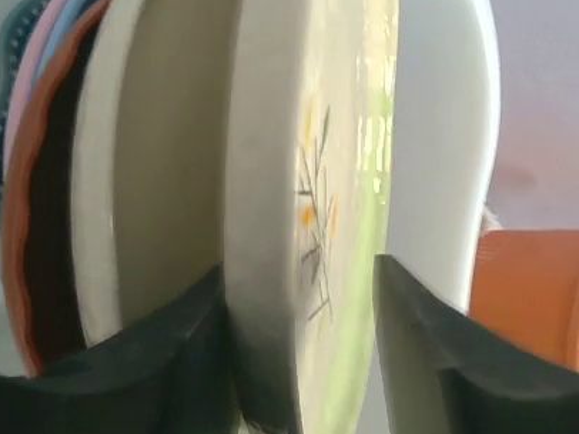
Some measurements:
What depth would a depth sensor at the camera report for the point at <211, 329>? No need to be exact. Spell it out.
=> ten centimetres
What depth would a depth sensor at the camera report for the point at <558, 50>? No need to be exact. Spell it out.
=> forty-two centimetres
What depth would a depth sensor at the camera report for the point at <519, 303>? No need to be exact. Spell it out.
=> fifty centimetres
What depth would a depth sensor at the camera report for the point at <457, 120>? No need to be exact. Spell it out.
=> thirty-one centimetres
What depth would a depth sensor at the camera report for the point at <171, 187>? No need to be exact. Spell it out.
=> thirteen centimetres
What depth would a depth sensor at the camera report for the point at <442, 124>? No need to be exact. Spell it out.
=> thirty-one centimetres
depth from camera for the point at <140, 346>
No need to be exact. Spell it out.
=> nine centimetres
